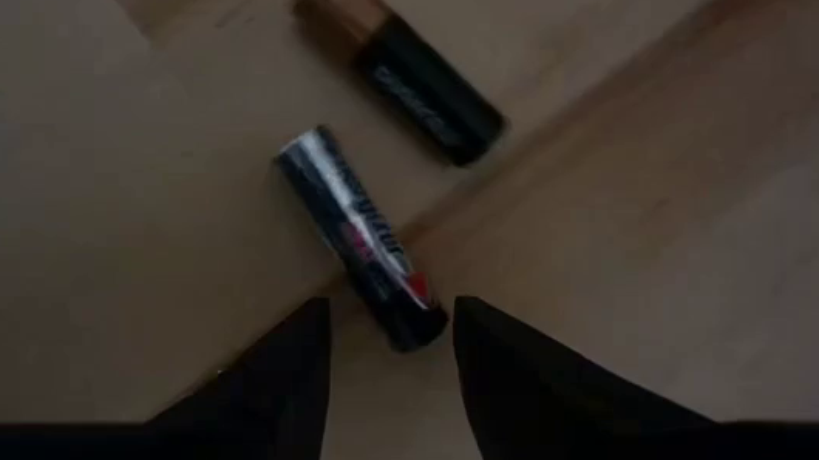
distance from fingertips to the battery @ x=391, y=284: 1.2 centimeters
